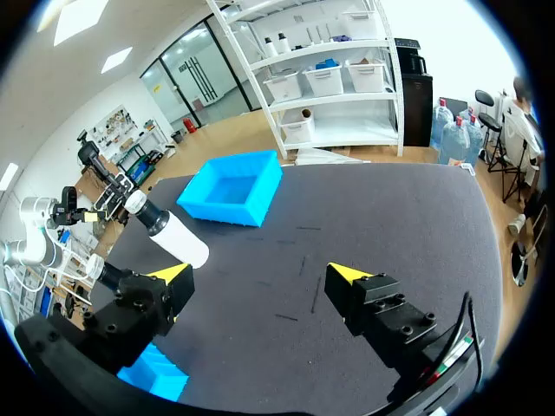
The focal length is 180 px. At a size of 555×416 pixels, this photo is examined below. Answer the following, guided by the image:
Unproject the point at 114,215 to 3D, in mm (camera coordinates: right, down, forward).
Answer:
(-2846, 235, 2522)

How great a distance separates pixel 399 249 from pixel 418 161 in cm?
137.0

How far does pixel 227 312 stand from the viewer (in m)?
0.266

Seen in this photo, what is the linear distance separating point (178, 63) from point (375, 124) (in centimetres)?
399.0

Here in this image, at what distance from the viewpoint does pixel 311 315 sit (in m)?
0.221

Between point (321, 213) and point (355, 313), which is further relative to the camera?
point (321, 213)

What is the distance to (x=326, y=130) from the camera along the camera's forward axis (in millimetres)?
1564

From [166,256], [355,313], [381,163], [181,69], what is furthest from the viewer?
[181,69]

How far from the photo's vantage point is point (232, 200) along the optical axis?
45.5 centimetres

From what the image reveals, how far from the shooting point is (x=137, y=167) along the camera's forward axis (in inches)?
125.90

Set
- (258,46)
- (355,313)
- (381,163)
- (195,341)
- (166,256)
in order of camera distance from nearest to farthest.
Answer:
(355,313) → (195,341) → (381,163) → (166,256) → (258,46)

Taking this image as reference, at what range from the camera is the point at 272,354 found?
0.195 metres

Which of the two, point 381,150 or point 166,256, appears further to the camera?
point 381,150

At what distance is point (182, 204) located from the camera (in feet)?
1.403

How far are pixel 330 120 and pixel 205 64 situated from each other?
290.2cm

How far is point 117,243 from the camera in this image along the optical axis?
1.923 ft

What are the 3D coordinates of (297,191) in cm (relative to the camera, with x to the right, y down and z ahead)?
(6.6, -2.3, 39.2)

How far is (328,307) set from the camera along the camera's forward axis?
0.721 ft

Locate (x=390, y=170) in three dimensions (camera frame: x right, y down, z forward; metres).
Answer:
(0.268, -0.071, 0.329)

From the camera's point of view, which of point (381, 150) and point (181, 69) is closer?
point (381, 150)

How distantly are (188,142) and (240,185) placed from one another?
3797mm

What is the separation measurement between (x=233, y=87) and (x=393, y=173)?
3.635m

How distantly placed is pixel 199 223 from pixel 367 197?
39.6cm
